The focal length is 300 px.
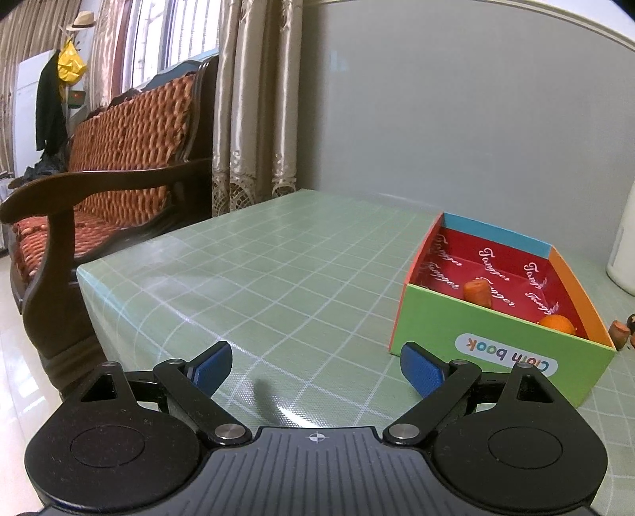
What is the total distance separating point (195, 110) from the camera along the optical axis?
0.67m

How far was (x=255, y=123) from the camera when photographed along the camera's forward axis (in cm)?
61.1

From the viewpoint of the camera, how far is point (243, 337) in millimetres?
203

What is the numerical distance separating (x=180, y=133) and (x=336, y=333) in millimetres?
742

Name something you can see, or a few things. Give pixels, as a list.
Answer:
- round orange fruit (558, 324)

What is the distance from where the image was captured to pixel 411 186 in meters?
0.60

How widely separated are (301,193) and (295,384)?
52.9 cm

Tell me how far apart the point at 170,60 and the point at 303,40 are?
89.1cm

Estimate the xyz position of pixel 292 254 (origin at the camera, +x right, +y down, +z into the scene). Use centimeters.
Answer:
(-2.8, -2.4, 34.1)

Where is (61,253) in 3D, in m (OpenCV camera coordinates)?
(-0.527, -0.043, 0.444)

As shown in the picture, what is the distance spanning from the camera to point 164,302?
23.3 cm

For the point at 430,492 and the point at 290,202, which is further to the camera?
the point at 290,202

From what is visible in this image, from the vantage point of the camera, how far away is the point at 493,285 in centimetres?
30.2

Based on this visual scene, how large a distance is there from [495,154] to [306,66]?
49.5 centimetres

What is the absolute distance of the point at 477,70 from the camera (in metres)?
0.43

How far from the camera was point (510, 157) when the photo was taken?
1.523 ft

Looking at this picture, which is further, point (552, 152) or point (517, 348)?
point (552, 152)

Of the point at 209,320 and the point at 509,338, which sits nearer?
the point at 509,338
